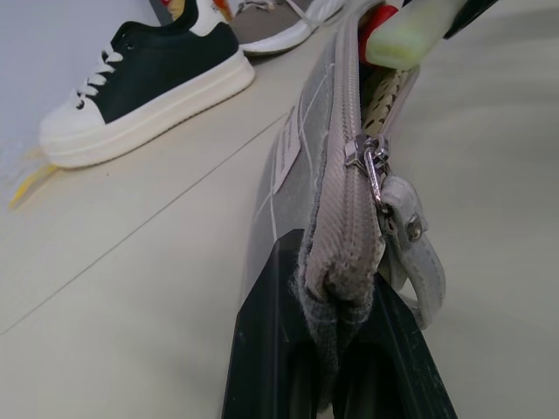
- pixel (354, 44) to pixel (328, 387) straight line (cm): 10.6
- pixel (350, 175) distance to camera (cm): 7.3
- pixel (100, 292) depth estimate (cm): 21.5
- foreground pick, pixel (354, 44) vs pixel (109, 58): pixel (354, 44)
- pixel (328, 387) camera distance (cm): 6.6
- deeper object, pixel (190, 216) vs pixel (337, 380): pixel (190, 216)
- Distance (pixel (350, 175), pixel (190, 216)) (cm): 18.9
